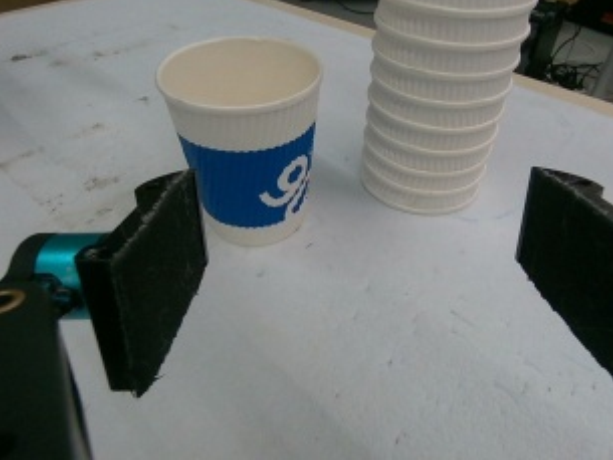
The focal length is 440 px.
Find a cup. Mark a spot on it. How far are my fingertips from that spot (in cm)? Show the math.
Where the fingertips would meet: pixel (361, 244), depth ≈ 11.2 cm
Cup: pixel (248, 137), depth ≈ 19.1 cm
Ahead = object depth − fingertip depth = 19.1 − 11.2 = 7.9 cm
Right of the fingertips ≈ -4.3 cm
Down from the fingertips ≈ -4.2 cm
Total distance = √(ahead² + right² + down²) = √(7.9² + (-4.3)² + (-4.2)²) = 9.9 cm
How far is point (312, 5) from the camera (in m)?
2.67
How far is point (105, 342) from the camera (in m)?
0.07
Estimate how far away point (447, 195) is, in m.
0.26
